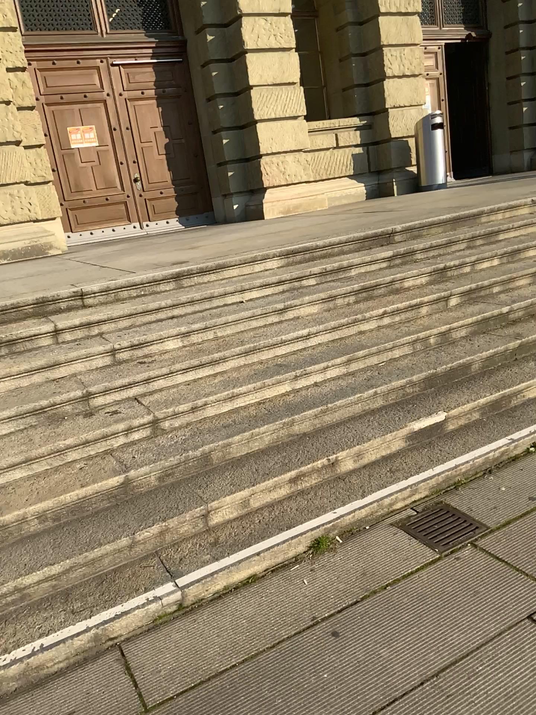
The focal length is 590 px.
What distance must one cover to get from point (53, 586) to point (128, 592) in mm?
307

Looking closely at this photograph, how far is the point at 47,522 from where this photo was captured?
264cm

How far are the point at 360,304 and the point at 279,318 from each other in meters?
0.65

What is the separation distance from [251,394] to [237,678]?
1675mm

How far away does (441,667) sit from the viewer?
1908 millimetres

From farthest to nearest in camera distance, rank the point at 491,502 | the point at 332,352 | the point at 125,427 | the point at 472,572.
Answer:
the point at 332,352
the point at 125,427
the point at 491,502
the point at 472,572

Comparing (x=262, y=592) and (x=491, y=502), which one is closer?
(x=262, y=592)

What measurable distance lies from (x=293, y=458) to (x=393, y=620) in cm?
103

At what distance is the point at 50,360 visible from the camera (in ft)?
11.3

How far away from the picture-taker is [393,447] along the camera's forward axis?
317 centimetres

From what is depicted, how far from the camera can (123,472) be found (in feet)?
9.45

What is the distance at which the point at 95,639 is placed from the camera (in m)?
2.25

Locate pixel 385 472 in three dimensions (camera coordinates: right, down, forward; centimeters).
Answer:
(61, 63, 304)

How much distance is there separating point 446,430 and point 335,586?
128cm

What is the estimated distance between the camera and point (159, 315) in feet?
13.0

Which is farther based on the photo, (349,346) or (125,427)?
(349,346)

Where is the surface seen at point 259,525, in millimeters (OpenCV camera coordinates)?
(-32, 802, 2709)

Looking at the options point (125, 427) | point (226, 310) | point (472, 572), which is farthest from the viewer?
point (226, 310)

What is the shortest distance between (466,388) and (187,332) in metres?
1.79

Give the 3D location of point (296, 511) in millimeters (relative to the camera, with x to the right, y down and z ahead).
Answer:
(138, 762, 2797)

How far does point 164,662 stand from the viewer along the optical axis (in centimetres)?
211

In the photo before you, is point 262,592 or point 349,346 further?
point 349,346

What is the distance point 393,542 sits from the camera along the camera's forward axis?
8.67 feet
